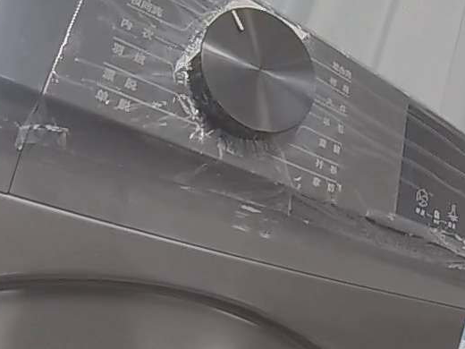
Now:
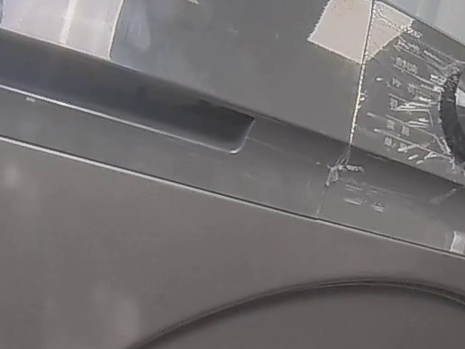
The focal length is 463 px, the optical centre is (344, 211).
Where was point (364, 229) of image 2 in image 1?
[74, 210]
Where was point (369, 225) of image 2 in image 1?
[82, 206]
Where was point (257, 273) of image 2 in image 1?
out of view
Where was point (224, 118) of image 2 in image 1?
out of view
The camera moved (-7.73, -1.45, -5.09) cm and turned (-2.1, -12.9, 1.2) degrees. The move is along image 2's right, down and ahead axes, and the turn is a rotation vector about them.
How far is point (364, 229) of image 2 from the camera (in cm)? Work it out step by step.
Match in image 1: (74, 210)
Lens distortion: too large to triangulate
Estimated depth ≈ 23.9 cm
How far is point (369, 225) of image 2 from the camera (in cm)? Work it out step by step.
Match in image 1: (82, 206)
Lens distortion: too large to triangulate
Estimated depth ≈ 24.0 cm
